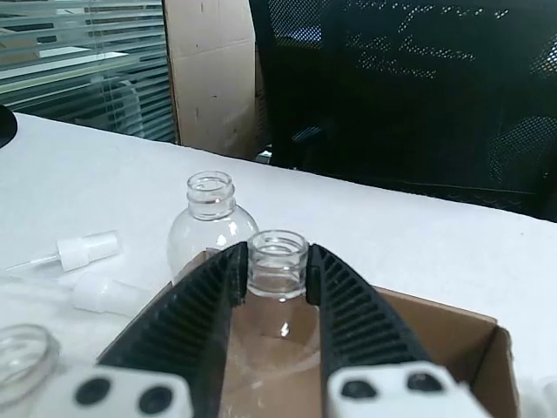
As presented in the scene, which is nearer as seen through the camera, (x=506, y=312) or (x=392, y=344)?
(x=392, y=344)

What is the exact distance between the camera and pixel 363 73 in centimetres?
57.4

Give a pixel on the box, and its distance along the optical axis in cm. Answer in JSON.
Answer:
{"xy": [452, 326], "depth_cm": 22.8}

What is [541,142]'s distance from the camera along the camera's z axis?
552 millimetres

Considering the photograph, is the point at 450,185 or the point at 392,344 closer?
the point at 392,344

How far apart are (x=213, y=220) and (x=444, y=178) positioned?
505 mm

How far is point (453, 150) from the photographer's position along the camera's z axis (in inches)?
23.10

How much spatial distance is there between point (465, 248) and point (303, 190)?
20.7cm

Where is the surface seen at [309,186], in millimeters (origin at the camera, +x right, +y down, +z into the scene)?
(31, -31, 533)

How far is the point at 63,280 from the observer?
0.316m

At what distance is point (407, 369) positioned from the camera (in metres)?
0.080

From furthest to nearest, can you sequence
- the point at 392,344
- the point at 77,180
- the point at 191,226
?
the point at 77,180
the point at 191,226
the point at 392,344

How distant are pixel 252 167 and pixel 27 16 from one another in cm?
68.7

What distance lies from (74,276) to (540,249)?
46.1cm

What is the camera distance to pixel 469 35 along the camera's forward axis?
51.7 centimetres

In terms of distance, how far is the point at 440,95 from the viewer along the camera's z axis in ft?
1.817

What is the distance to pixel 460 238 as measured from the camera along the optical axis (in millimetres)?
443

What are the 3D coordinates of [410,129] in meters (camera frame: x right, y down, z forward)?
(0.186, -0.120, 0.590)
